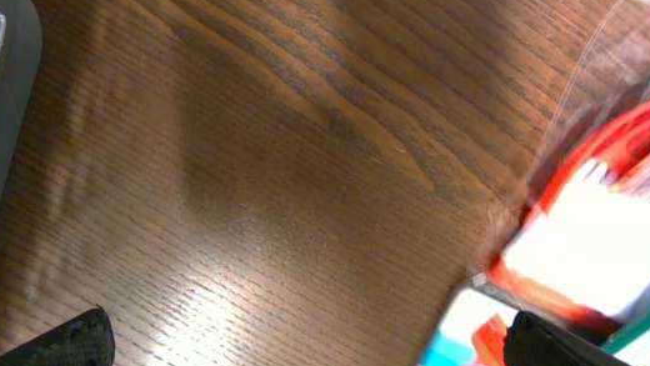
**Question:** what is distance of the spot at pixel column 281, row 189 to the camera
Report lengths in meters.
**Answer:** about 0.173 meters

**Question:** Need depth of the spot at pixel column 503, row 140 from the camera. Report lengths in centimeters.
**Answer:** about 18.8 centimeters

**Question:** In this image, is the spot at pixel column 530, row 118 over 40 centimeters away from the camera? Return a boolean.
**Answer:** false

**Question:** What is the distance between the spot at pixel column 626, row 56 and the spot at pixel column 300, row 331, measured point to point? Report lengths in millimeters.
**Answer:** about 200 millimeters

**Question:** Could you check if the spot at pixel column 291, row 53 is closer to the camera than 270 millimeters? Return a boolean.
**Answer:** true

